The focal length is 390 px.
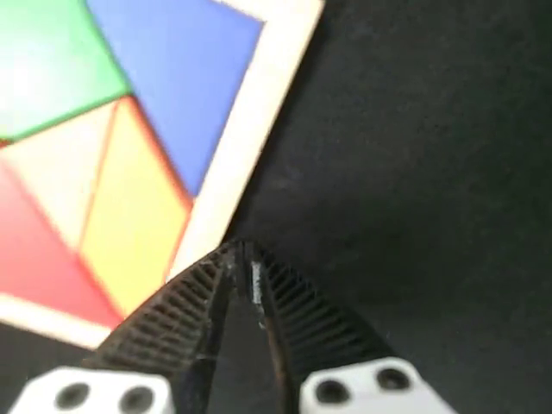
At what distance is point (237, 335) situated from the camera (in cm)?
14.0

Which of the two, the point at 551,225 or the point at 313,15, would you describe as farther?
the point at 551,225

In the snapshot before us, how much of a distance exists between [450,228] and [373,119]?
0.139 ft

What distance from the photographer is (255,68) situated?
0.333 ft

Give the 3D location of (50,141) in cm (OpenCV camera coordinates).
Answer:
(-6.1, -1.7, 11.0)

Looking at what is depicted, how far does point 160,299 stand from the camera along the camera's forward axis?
0.101 m

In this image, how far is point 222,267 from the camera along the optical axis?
0.376 ft

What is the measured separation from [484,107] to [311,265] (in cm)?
6.7

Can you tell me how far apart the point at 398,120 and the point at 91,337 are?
0.121 metres

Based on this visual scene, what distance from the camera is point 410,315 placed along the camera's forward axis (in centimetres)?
13.3

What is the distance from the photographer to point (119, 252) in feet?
0.398

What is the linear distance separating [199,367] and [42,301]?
0.072m

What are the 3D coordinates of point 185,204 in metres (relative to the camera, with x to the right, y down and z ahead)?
(-0.025, 0.001, 0.116)

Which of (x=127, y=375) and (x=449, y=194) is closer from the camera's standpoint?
(x=127, y=375)

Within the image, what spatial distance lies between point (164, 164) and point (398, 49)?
7.0 cm

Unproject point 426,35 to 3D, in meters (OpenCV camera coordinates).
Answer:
(0.040, -0.042, 0.100)

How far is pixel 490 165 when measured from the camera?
0.369 feet

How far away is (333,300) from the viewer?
0.336ft

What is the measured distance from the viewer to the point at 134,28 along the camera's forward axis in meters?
0.099

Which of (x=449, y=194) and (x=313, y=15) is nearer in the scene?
(x=313, y=15)
